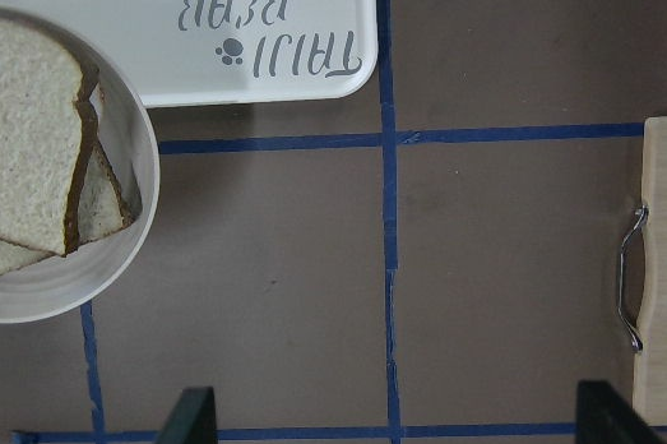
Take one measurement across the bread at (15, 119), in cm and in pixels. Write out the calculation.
Actual size ≈ 12.7 cm
Edge pixels: (13, 242), (18, 15)
Size in the image = sqrt((18 - 13)^2 + (242 - 15)^2) = 227 px
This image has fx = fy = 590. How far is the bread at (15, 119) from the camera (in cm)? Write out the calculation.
Depth = focal length * actual size / size in the image = 590 * 12.7 / 227 = 33.0 cm
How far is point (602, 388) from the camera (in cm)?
13.8
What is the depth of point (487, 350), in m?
0.467
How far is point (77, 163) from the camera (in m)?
0.330
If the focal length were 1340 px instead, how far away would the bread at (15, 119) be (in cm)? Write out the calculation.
Depth = focal length * actual size / size in the image = 1340 * 12.7 / 227 = 75.0 cm
